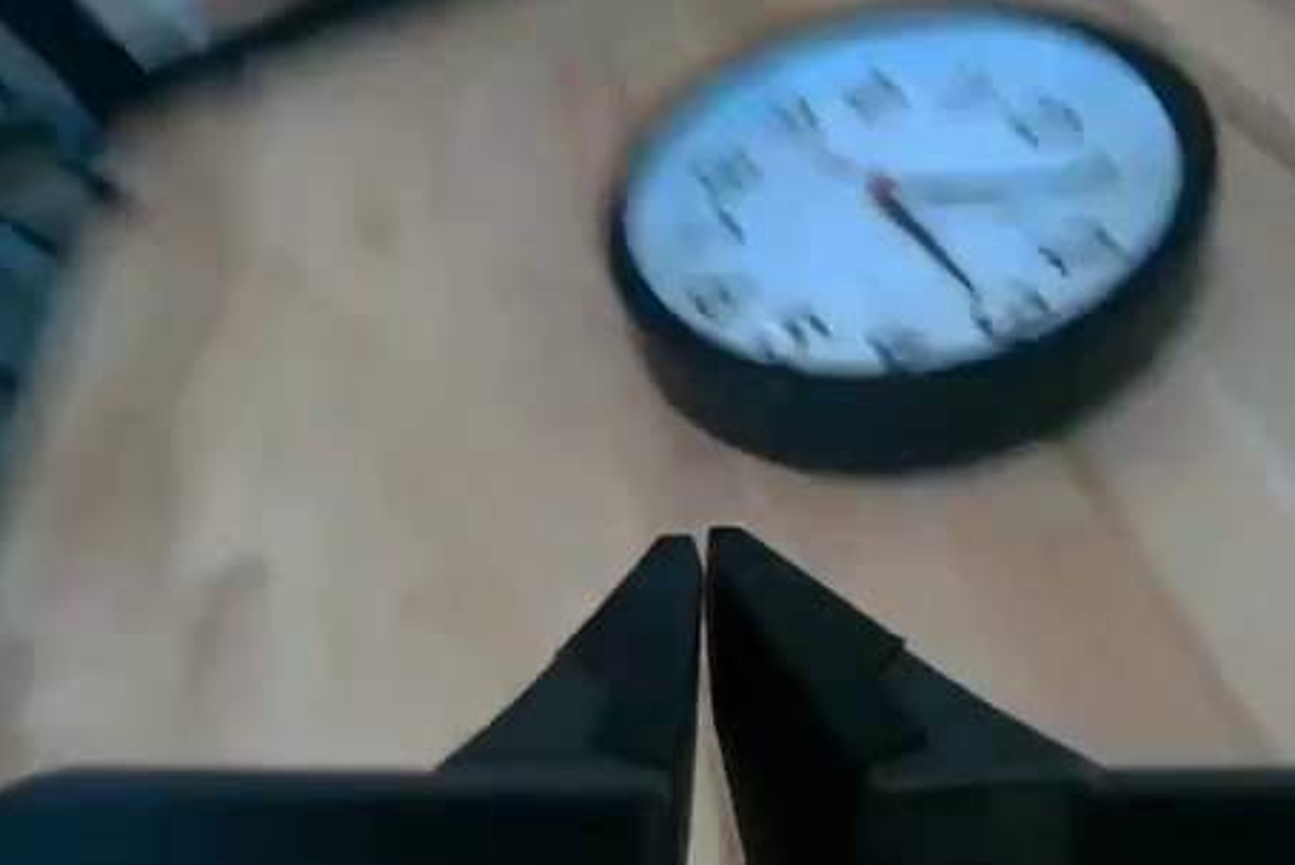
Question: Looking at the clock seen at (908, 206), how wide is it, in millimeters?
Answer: 192 mm.

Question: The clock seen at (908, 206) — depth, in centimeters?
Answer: 33.5 cm.

